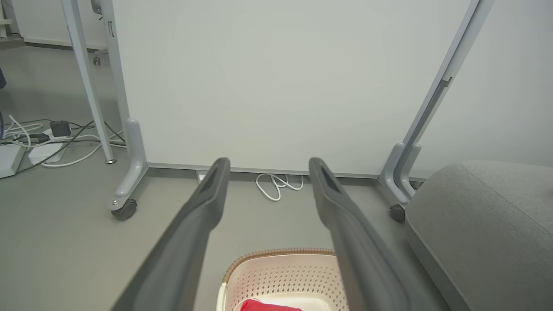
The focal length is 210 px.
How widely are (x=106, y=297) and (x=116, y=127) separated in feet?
2.73

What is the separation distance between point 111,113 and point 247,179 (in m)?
0.85

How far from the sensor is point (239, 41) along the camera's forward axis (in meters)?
0.57

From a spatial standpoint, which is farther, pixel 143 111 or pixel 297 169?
pixel 297 169

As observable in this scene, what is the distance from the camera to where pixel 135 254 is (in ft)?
1.76

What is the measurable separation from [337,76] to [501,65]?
58.6cm

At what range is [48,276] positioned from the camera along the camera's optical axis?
0.45m

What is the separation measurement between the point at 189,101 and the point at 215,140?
0.15 metres

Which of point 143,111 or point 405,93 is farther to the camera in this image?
point 405,93

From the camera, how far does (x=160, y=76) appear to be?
0.59 metres

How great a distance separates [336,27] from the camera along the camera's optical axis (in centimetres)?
58.1

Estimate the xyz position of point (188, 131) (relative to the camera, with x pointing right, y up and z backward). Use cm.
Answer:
(-29.2, 5.9, -69.3)

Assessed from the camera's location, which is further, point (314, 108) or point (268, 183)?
point (268, 183)

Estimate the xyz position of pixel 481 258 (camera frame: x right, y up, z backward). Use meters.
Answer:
(0.427, -0.229, -0.418)

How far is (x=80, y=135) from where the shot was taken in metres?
0.92

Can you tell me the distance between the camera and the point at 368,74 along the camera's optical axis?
0.66 meters

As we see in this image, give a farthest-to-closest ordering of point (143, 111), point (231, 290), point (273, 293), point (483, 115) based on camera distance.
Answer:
1. point (483, 115)
2. point (143, 111)
3. point (273, 293)
4. point (231, 290)

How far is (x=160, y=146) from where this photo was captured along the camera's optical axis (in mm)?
709

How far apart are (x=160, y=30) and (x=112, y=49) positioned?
0.14 meters

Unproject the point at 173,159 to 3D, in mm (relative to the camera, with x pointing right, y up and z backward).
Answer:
(-363, -36, -742)

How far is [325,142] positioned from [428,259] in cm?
45.6

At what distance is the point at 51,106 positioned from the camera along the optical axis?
1.07 metres

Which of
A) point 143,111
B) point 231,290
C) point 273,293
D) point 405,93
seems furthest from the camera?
point 405,93
